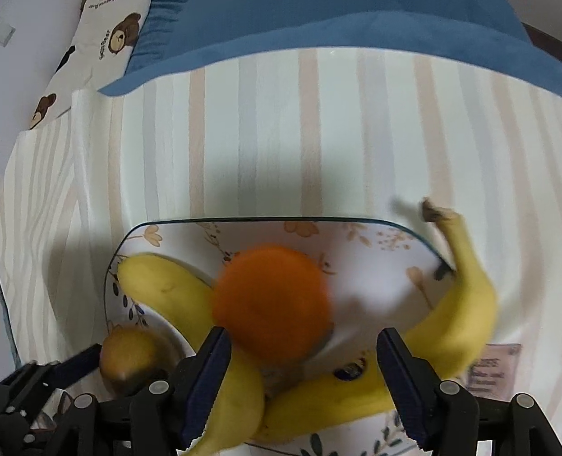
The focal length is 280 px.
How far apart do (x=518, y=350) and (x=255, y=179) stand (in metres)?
0.19

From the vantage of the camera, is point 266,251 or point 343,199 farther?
point 343,199

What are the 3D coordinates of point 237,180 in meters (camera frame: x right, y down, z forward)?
(-0.028, -0.031, 0.175)

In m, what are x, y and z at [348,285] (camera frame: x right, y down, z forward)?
(0.037, 0.032, 0.148)

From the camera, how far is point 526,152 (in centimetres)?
12.5

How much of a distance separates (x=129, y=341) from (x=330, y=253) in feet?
0.47

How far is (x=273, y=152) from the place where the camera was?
0.17 meters

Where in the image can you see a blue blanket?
(328, 8)

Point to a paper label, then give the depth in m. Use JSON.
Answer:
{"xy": [492, 369], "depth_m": 0.108}

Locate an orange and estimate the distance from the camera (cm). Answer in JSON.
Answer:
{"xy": [274, 310], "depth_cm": 12.2}

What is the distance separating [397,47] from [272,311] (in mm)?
186

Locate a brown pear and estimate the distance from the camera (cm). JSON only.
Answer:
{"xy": [129, 355], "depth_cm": 14.9}

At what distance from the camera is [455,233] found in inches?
4.08

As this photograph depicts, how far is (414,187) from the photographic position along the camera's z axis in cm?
14.4

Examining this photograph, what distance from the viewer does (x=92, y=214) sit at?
0.626 ft

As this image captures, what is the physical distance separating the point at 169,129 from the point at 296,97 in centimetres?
9.3

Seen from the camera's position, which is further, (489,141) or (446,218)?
(489,141)

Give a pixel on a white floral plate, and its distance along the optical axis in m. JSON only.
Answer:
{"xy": [368, 238], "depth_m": 0.136}

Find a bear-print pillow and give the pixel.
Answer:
(102, 31)

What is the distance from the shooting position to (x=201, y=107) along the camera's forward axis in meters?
0.18

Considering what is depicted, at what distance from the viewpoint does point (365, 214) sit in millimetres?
151

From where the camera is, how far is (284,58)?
0.535 feet

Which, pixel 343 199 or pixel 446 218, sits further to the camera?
pixel 343 199
